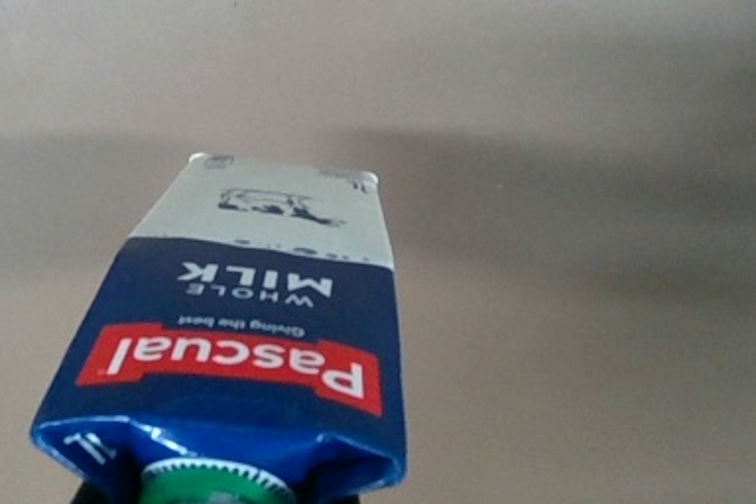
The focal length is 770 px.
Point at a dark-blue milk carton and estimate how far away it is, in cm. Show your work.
Position in the image: (229, 382)
Edges: (76, 333), (374, 486)
Span in the image = √((374 - 76)² + (486 - 333)²) = 335 px
Real span ≈ 6.3 cm
Distance = focal length × real span / span in the image = 770 × 6.3 / 335 = 14.5 cm
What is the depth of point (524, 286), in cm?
49.9
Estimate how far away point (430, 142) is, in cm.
47.6
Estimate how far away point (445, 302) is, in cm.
50.6
